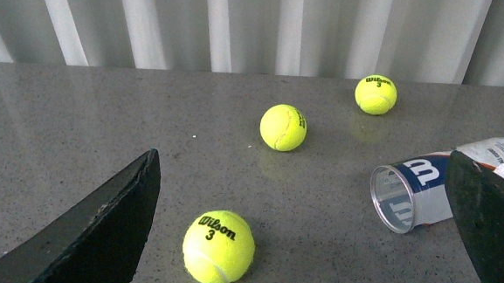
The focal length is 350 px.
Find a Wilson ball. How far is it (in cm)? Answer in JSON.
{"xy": [376, 90], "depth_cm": 58.1}
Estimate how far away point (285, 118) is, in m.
0.479
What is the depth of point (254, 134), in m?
0.544
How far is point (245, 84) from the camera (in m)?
0.682
